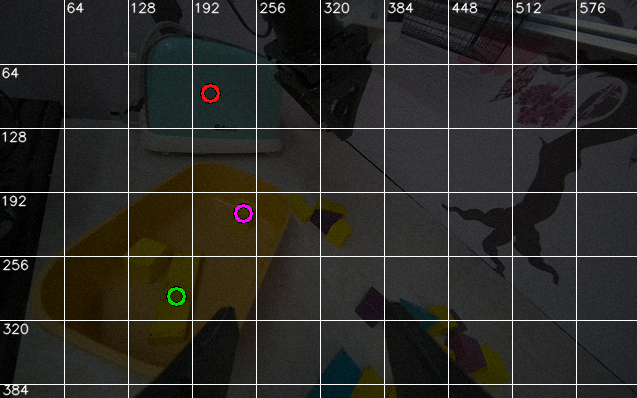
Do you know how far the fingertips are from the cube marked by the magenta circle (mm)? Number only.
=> 255
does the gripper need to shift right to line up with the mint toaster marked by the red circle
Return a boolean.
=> False
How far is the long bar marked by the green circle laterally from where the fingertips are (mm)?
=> left: 140
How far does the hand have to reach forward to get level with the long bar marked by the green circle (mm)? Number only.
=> 98
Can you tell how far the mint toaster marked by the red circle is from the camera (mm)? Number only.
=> 398
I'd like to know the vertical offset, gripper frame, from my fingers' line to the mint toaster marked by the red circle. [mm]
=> up: 56
